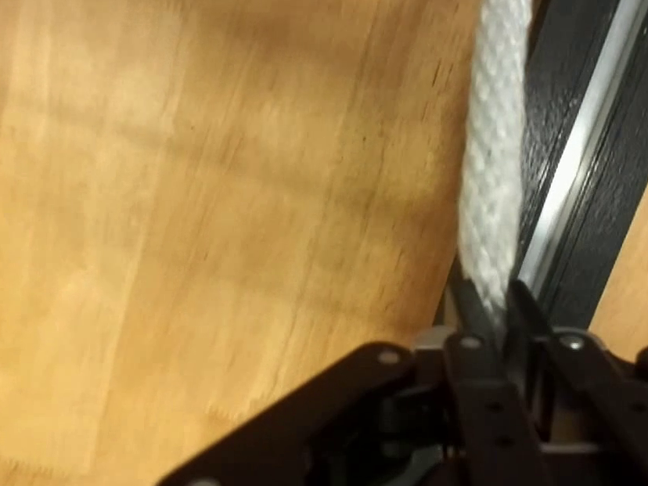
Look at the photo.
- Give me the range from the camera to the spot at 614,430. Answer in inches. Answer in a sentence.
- The distance from the camera to the spot at 614,430 is 3.4 in.
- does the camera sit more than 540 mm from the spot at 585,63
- No
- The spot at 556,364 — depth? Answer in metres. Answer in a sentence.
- The spot at 556,364 has a depth from the camera of 0.115 m.
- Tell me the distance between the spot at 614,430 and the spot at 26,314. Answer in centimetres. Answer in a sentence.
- The Euclidean distance from the spot at 614,430 to the spot at 26,314 measures 31.3 cm.
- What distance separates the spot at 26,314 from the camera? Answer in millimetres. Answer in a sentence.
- The spot at 26,314 is at a depth of 324 mm.
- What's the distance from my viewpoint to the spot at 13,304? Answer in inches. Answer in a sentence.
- The spot at 13,304 has a depth from the camera of 12.7 in.
